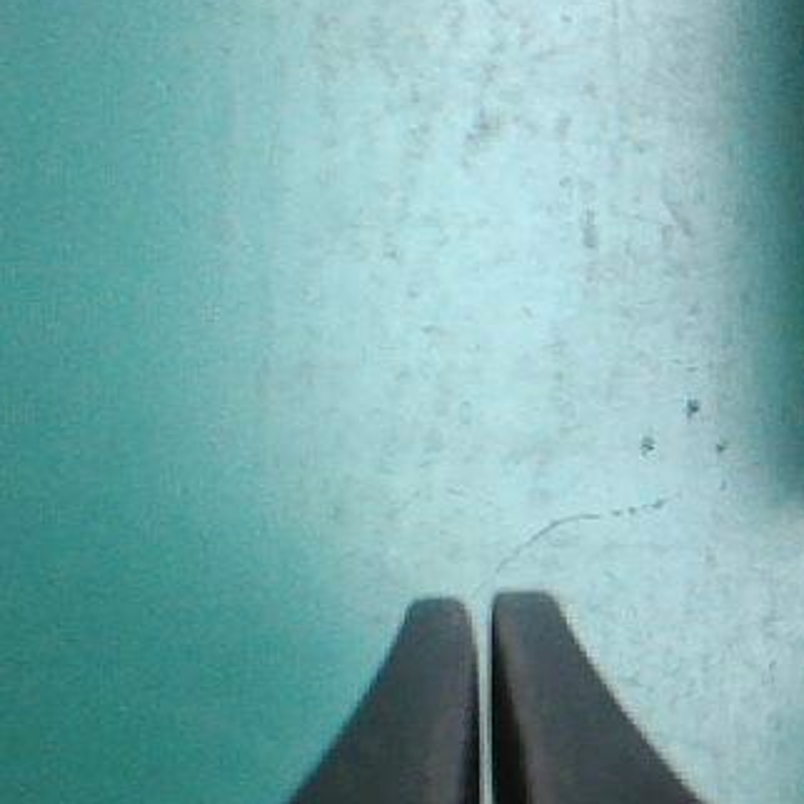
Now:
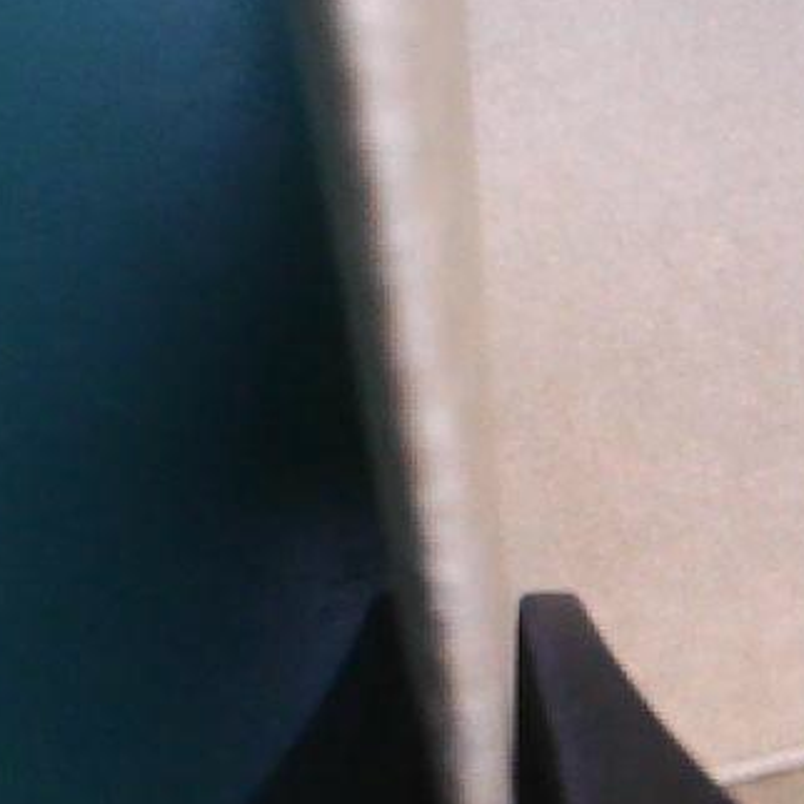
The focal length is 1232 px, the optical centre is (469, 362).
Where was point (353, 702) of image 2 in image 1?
on the gripper
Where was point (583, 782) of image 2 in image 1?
on the gripper
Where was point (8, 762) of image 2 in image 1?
out of view
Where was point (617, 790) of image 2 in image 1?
on the gripper
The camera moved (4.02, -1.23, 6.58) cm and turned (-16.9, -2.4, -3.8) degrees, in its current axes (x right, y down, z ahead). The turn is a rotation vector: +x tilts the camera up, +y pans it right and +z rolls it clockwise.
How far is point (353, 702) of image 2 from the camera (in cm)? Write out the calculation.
In image 1: it moves with the camera, so can't triangulate
Estimated depth ≈ 9.4 cm
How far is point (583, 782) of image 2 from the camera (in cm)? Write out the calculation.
In image 1: it moves with the camera, so can't triangulate
Estimated depth ≈ 8.2 cm
